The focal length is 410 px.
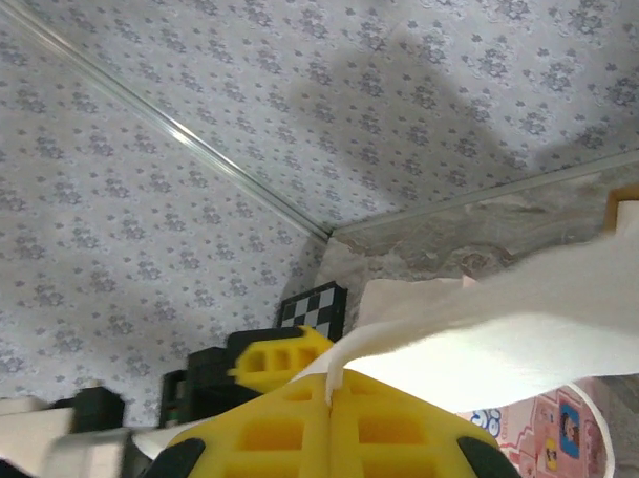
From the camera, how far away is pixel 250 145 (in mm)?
895

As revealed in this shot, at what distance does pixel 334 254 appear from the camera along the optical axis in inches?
40.43

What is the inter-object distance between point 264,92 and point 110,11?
0.283 meters

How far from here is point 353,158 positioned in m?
0.831

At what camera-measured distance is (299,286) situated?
106.1 cm

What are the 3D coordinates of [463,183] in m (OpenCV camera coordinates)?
(0.280, -0.107, 0.793)

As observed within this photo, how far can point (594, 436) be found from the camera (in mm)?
415

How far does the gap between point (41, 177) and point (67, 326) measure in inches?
10.50

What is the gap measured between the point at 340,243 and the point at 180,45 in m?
0.555

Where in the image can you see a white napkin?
(514,343)

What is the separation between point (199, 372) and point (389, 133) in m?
0.627

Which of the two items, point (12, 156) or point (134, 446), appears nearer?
point (134, 446)

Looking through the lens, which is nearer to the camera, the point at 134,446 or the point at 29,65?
the point at 134,446

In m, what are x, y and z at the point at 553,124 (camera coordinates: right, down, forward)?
(0.356, -0.175, 0.613)

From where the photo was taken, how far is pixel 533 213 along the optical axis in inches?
26.06

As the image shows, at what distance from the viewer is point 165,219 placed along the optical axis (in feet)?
2.812

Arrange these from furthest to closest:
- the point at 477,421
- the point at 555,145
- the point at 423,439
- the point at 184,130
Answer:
the point at 184,130 > the point at 555,145 > the point at 477,421 > the point at 423,439

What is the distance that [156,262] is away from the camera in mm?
832
